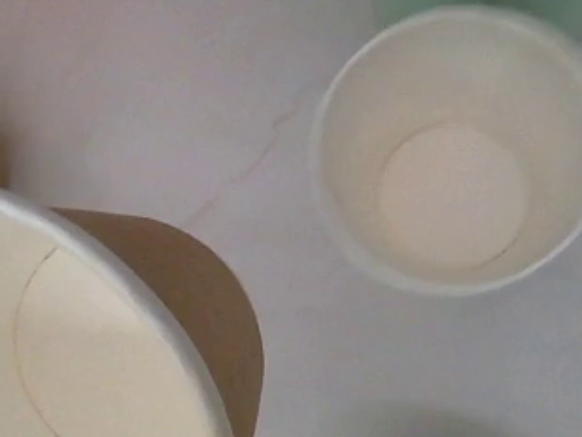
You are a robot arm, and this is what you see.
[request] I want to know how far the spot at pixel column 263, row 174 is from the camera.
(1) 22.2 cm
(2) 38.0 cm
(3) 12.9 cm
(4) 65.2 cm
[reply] (2)
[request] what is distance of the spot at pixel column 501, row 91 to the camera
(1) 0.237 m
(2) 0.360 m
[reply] (1)
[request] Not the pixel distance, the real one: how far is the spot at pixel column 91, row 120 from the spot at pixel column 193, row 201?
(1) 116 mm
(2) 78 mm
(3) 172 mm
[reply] (2)
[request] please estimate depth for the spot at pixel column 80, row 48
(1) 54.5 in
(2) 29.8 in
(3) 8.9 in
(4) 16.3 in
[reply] (4)
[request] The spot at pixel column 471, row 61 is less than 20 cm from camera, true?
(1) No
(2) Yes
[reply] (1)
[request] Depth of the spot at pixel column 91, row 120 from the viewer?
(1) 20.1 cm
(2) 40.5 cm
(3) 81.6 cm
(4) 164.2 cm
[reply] (2)
